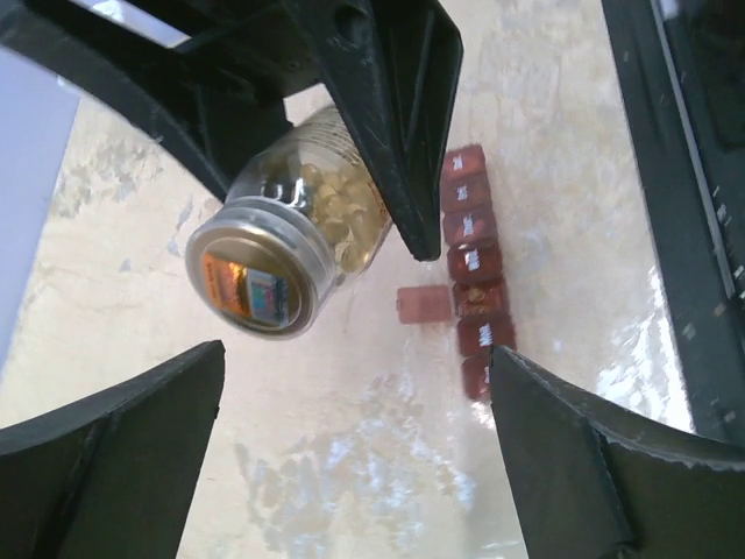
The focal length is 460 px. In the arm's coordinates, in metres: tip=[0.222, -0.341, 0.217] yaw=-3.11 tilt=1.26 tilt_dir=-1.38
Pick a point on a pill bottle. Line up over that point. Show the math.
Pill bottle: at (297, 223)
Where the gripper would land: (354, 358)
Gap right in the picture ≈ 0.007 m (measured parallel to the ground, though from here the point appears left of the landing spot)
Gap up in the picture ≈ 0.025 m
Picture right, in the arm's axes = (cos(yaw), sin(yaw)) = (cos(-3.11), sin(-3.11)) = (-1.000, -0.032)
Picture up, in the arm's axes = (-sin(yaw), cos(yaw)) = (0.032, -1.000)
Move = gap right * picture right + gap up * picture up = 0.007 * (-1.000, -0.032) + 0.025 * (0.032, -1.000) = (-0.006, -0.025) m
Goal = tip + move = (0.222, -0.341) + (-0.006, -0.025) = (0.216, -0.366) m
Distance to move = sqrt((-0.006)^2 + (-0.025)^2) = 0.026 m
Lined up before moving (within 0.02 m)? 0.026 >= 0.02, so no
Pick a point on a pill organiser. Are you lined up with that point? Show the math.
Pill organiser: at (477, 274)
Where the gripper would land: (354, 358)
Gap right in the picture ≈ 0.005 m
Gap up in the picture ≈ 0.096 m
Picture right, in the arm's axes = (cos(yaw), sin(yaw)) = (cos(-3.11), sin(-3.11)) = (-1.000, -0.032)
Picture up, in the arm's axes = (-sin(yaw), cos(yaw)) = (0.032, -1.000)
Move = gap right * picture right + gap up * picture up = 0.005 * (-1.000, -0.032) + 0.096 * (0.032, -1.000) = (-0.002, -0.096) m
Goal = tip + move = (0.222, -0.341) + (-0.002, -0.096) = (0.220, -0.437) m
Distance to move = sqrt((-0.002)^2 + (-0.096)^2) = 0.096 m
Lined up (within 0.02 m)? 0.096 >= 0.02, so no
